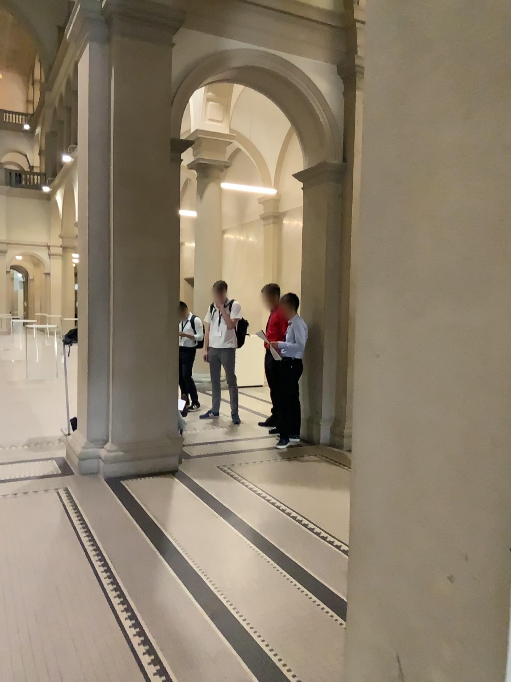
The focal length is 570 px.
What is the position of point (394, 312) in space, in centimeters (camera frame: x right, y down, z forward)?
(35, -5, 143)

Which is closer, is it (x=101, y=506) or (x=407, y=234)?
(x=407, y=234)

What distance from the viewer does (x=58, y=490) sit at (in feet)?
15.3

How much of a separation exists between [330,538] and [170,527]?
1102 mm

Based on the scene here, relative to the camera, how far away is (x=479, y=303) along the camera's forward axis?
118 cm

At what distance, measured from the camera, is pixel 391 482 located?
1432 mm

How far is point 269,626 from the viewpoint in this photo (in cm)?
273

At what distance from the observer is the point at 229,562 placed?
3.43 meters

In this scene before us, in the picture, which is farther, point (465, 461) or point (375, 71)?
point (375, 71)

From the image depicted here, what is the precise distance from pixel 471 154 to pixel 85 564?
314 cm

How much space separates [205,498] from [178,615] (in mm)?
1758

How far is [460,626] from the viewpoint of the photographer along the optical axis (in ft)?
3.98

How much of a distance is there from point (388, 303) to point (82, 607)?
94.2 inches

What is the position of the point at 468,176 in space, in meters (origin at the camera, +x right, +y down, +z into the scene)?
(0.45, -0.33, 1.20)

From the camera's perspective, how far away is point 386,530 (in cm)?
144

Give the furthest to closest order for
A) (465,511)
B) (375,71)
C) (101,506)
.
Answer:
(101,506), (375,71), (465,511)

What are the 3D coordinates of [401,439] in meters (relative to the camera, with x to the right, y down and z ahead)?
(0.36, 0.26, 1.40)

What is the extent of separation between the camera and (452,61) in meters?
1.23

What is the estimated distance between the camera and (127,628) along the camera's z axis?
269 cm

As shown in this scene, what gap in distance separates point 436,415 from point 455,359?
0.46 feet

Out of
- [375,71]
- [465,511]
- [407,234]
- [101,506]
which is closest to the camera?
[465,511]

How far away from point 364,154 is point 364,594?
1.17 m
